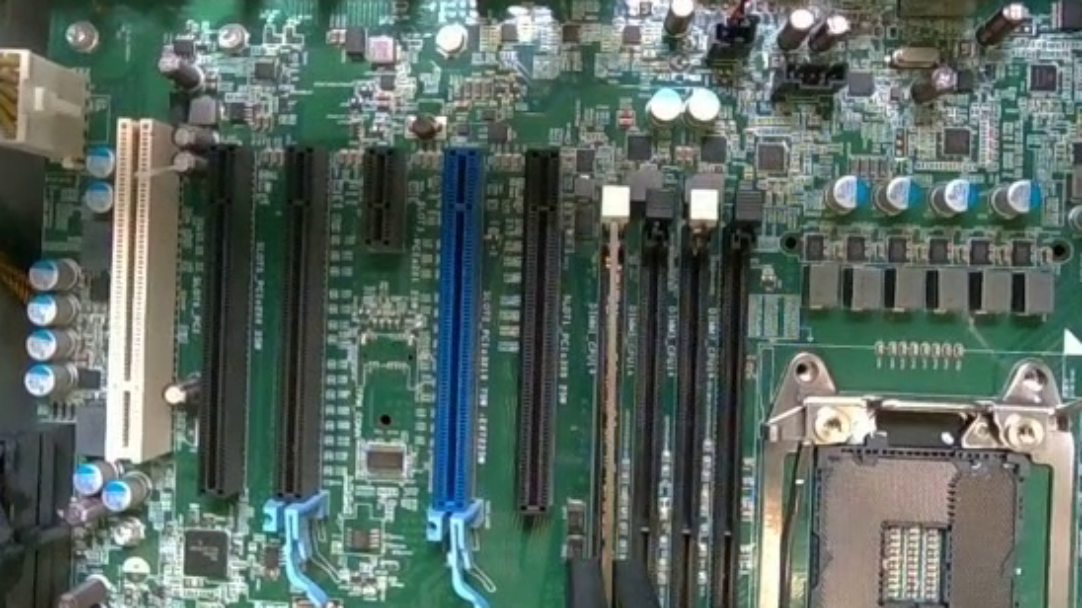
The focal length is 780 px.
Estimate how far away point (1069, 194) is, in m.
0.194
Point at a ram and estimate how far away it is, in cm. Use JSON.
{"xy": [611, 380], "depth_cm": 19.6}
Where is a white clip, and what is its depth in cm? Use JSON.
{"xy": [615, 200], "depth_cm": 18.2}
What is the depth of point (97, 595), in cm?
20.4
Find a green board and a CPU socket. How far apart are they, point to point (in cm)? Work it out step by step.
Green board: at (907, 103), depth ≈ 19.7 cm
CPU socket: at (915, 549), depth ≈ 19.5 cm
Offset across the image ≈ 11.3 cm
Depth offset = 19.7 - 19.5 = 0.2 cm
Distance = sqrt(offset across the image^2 + depth offset^2) = sqrt(11.3^2 + 0.2^2) = 11.3 cm
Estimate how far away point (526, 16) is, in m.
0.203
